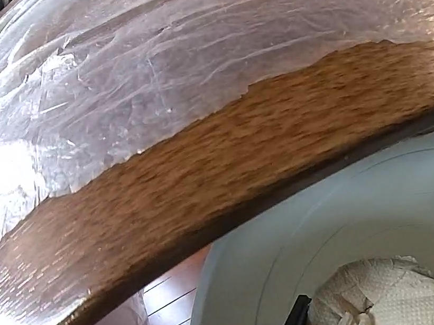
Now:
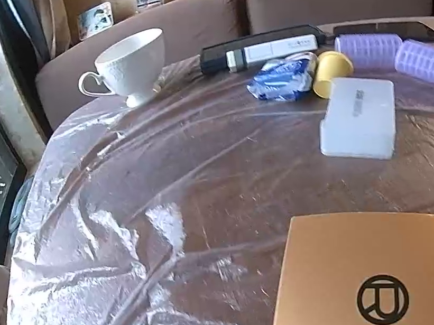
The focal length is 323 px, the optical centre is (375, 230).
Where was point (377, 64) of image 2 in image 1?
out of view
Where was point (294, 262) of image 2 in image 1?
moved
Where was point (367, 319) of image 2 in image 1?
moved
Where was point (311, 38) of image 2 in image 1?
out of view
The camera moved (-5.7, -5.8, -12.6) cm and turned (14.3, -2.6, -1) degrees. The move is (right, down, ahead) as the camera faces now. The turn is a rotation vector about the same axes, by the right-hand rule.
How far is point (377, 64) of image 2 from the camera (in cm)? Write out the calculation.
Match in image 1: out of view, so can't triangulate
Depth by eye ≈ 30.4 cm
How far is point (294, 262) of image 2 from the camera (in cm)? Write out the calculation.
Match in image 1: it moved, so can't triangulate
Depth by eye ≈ 8.2 cm
